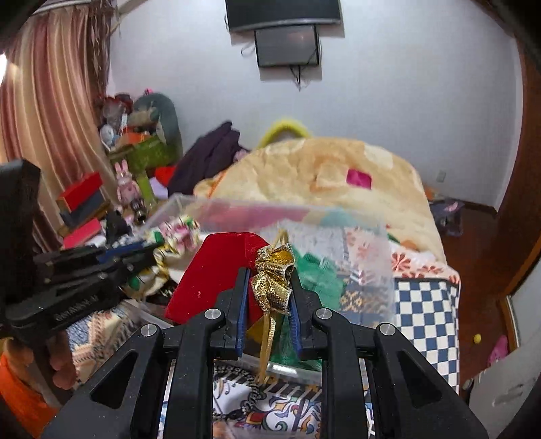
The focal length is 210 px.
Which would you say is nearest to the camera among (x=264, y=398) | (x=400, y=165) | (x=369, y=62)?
(x=264, y=398)

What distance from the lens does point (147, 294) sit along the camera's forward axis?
14.6 cm

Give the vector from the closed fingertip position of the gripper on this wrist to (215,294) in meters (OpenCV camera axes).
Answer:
(-0.030, 0.006, -0.012)

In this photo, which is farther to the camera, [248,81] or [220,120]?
[220,120]

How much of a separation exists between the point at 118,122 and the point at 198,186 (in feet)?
4.78

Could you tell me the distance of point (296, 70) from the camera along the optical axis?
3.563ft

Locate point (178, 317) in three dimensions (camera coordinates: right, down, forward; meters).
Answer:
(-0.050, 0.055, 0.106)

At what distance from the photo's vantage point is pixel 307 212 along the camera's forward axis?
0.712 feet

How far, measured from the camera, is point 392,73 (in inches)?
35.34

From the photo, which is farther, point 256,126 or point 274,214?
point 256,126

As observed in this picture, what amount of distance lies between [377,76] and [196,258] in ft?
4.91

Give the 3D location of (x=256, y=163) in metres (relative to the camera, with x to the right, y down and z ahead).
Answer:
(-0.029, -0.221, 0.747)

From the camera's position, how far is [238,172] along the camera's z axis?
73.1 centimetres

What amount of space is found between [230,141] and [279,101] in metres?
0.69

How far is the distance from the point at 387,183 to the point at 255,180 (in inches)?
17.48

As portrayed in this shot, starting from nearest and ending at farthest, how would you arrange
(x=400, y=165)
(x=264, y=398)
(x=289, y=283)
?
(x=289, y=283) < (x=264, y=398) < (x=400, y=165)

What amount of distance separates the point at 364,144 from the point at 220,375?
783mm

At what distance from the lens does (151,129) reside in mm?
1414

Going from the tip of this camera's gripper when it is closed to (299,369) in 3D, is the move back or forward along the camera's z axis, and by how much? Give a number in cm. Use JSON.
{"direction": "back", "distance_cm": 3.4}

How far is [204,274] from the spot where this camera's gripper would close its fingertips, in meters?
0.04

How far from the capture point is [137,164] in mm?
1299

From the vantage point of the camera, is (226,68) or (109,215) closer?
(109,215)

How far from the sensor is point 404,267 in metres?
0.25

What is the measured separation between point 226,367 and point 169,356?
128mm

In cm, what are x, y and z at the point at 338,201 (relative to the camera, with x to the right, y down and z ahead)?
(18.9, -5.7, 51.1)

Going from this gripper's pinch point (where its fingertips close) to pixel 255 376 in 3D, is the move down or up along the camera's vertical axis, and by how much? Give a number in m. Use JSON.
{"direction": "down", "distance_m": 0.099}

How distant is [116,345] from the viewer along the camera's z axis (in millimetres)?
172
